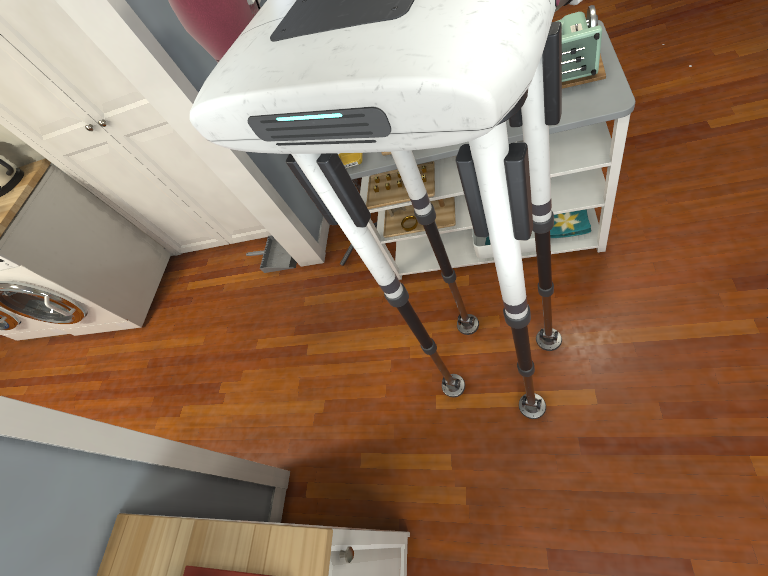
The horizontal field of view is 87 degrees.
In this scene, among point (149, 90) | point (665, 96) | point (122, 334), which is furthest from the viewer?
point (122, 334)

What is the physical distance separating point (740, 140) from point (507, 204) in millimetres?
1933

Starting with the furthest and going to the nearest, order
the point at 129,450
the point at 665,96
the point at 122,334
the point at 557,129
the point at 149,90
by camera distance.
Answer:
1. the point at 122,334
2. the point at 665,96
3. the point at 149,90
4. the point at 557,129
5. the point at 129,450

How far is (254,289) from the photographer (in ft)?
7.758

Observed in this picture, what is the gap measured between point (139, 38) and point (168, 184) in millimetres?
1040

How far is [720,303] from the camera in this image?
1.494 m

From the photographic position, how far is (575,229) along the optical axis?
69.00 inches

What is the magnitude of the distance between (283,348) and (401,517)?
983 millimetres

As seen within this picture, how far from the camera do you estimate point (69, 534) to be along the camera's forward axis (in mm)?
922

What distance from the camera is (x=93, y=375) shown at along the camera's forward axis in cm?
246.2

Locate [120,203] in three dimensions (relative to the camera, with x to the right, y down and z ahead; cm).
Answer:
(-153.8, -49.3, 235.3)

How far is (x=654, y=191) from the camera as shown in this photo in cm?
181.3

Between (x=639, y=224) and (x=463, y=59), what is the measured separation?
175.4 centimetres

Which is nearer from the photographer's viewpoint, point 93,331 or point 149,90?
point 149,90

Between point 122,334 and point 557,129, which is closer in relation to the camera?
point 557,129

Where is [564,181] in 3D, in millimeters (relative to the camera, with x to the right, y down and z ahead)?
(723, -427, 1615)

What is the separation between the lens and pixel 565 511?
1.337m

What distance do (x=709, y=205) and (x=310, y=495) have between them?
2.054 meters

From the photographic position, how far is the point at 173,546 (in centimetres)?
93.2

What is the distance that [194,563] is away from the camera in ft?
2.939

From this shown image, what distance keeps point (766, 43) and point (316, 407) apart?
9.323ft

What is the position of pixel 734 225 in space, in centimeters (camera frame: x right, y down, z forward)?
(140.8, -25.1, 161.9)

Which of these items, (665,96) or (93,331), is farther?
(93,331)
